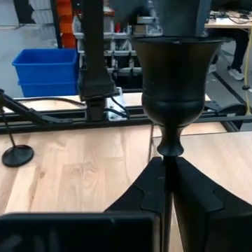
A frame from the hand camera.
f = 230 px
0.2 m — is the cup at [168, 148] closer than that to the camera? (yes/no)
Yes
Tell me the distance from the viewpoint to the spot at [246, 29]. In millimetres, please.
2367 mm
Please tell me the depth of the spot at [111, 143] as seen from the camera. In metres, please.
0.592 m
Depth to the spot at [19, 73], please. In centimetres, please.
223.1 cm
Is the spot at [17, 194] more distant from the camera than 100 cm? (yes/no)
No
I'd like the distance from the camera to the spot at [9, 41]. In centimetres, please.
401.3 cm
